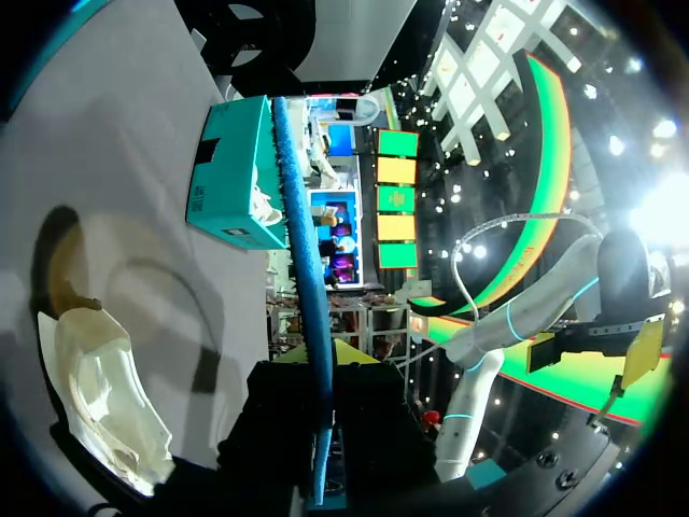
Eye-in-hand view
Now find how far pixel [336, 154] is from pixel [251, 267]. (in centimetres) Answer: 681.1
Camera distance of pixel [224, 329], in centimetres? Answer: 52.0
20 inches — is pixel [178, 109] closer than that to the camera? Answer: yep
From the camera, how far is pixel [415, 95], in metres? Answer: 6.246
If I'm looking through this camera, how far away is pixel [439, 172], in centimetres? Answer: 613.4
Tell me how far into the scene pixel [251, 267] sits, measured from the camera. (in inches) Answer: 30.4
